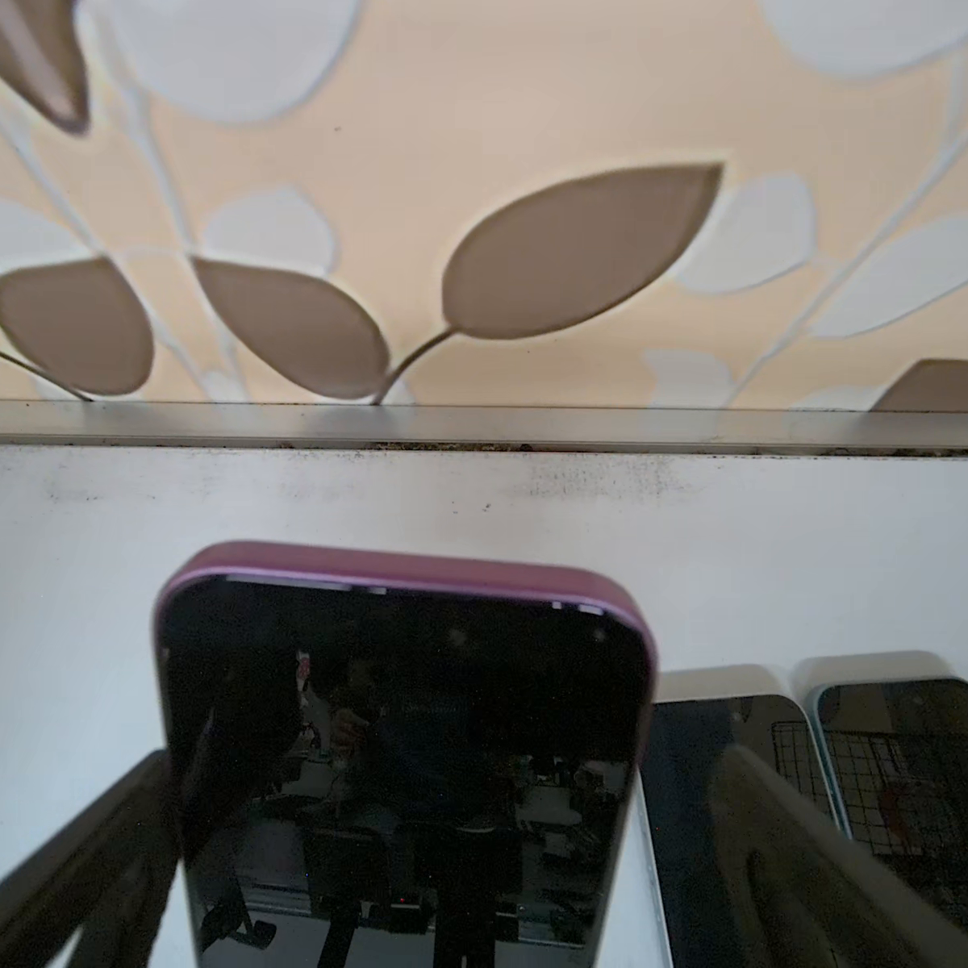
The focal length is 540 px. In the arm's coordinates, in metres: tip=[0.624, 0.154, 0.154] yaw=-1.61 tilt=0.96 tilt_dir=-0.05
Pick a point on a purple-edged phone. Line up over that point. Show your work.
Purple-edged phone: at (406, 707)
Spot straight below the gripper: (444, 778)
Gap right in the image ≈ -0.005 m
Gap up in the image ≈ 0.009 m
Image right, in the arm's axes = (cos(yaw), sin(yaw)) = (cos(-1.61), sin(-1.61)) = (-0.039, -0.999)
Image up, in the arm's axes = (-sin(yaw), cos(yaw)) = (0.999, -0.039)
Move = gap right × image right + gap up × image up = -0.005 × (-0.039, -0.999) + 0.009 × (0.999, -0.039) = (0.009, 0.005) m
Target = tip + move = (0.624, 0.154) + (0.009, 0.005) = (0.633, 0.159) m
Distance to move = √(0.009² + 0.005²) = 0.010 m
Lined up before the move (within 0.02 m)? 0.010 < 0.02, so yes
